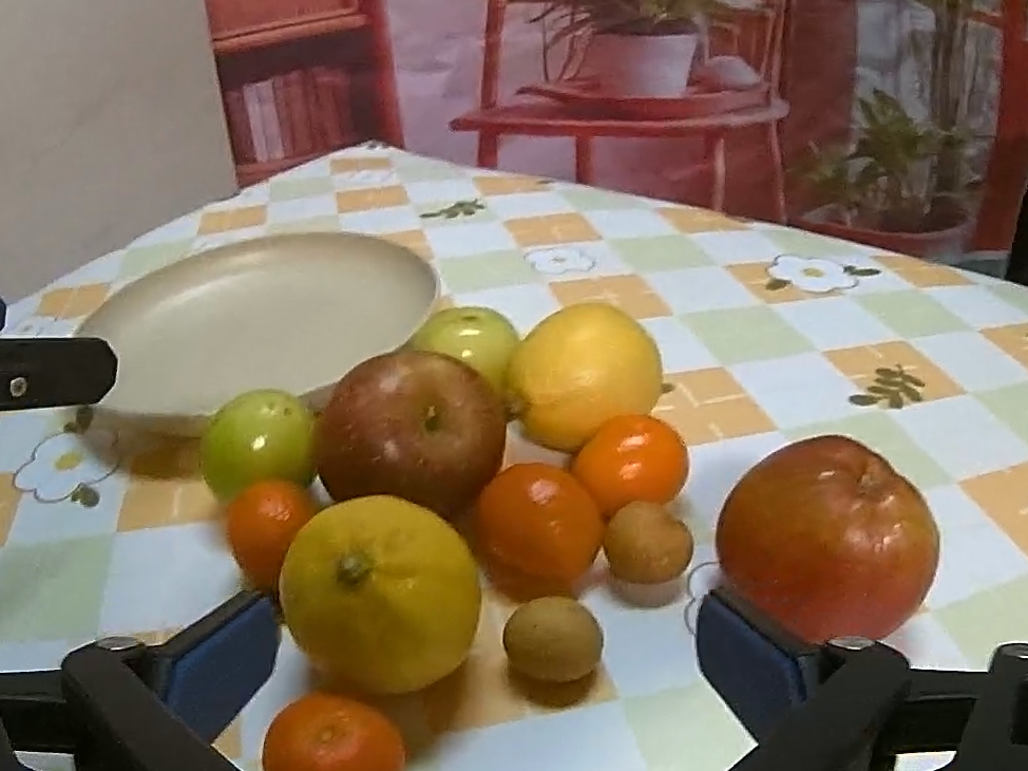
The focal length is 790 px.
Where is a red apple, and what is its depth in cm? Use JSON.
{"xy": [413, 447], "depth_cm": 25.2}
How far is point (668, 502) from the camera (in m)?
0.27
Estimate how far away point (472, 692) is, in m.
0.22
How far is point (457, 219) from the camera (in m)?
0.55
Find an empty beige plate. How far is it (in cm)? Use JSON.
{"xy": [260, 320], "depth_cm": 41.8}
